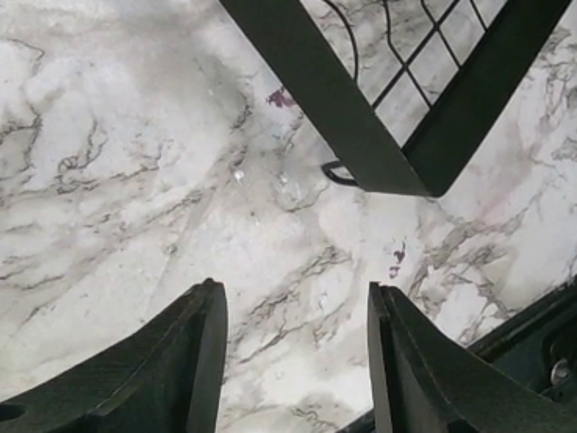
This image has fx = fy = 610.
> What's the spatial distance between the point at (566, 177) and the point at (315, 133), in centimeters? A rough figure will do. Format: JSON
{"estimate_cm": 27}
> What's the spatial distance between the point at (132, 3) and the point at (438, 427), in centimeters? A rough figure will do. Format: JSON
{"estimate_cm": 26}
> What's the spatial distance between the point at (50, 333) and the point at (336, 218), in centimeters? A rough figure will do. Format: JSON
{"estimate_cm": 17}
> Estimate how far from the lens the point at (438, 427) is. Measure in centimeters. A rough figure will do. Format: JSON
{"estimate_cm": 7}
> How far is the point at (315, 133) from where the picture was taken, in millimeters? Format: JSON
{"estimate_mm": 348}
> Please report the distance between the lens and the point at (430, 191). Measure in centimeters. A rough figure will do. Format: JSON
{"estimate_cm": 30}
